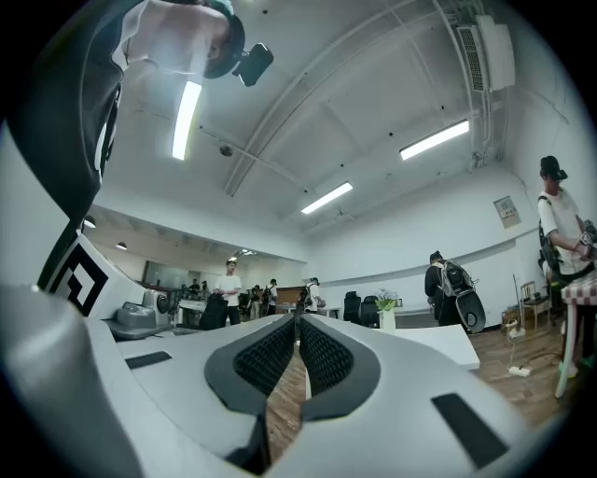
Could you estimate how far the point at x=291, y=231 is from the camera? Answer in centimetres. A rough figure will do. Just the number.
421
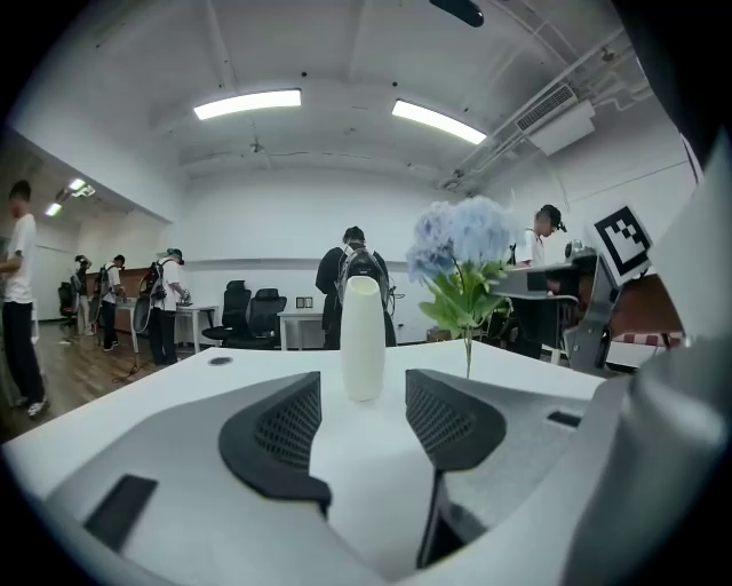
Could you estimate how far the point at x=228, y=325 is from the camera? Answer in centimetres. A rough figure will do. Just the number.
205
